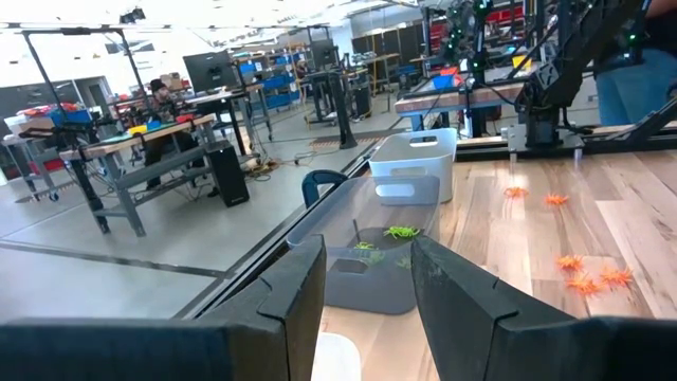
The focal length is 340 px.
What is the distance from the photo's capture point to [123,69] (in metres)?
3.649

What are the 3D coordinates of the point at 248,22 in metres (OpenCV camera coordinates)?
(-1.300, -2.391, 4.765)

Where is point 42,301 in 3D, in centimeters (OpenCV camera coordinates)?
(-206.3, 74.3, 234.5)

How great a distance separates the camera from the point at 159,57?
4402 millimetres

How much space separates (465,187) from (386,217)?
0.162m

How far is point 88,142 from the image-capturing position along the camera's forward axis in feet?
9.975

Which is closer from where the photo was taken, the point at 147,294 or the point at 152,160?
the point at 147,294

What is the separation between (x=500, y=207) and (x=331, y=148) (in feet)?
13.810

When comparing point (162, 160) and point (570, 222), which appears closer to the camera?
point (570, 222)

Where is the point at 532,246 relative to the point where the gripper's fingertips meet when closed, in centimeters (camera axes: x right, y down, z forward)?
(22.0, 4.4, 29.8)

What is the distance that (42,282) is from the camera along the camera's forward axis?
2.629 m

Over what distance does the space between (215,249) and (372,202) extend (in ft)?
7.525

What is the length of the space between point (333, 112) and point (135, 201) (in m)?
3.312

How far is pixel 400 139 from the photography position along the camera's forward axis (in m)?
0.721

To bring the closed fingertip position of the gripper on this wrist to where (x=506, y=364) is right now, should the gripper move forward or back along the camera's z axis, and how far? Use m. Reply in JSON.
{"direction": "back", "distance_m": 0.052}

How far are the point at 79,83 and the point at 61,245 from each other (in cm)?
165.8

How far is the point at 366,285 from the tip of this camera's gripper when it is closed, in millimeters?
242

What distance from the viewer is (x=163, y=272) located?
2401 mm

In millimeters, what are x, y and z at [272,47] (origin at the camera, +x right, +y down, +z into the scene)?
(-997, -2131, 4964)

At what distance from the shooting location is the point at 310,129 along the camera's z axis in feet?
18.271

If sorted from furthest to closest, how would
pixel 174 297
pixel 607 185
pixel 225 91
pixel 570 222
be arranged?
pixel 225 91 → pixel 174 297 → pixel 607 185 → pixel 570 222

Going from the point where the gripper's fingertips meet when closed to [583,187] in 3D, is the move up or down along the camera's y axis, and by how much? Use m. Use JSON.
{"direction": "up", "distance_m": 0.028}

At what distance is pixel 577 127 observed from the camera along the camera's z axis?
2.227ft

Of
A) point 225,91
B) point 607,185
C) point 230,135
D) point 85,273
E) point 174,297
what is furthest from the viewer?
point 230,135

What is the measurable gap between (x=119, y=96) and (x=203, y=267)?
2.458 metres

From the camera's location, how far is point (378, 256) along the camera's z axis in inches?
12.38
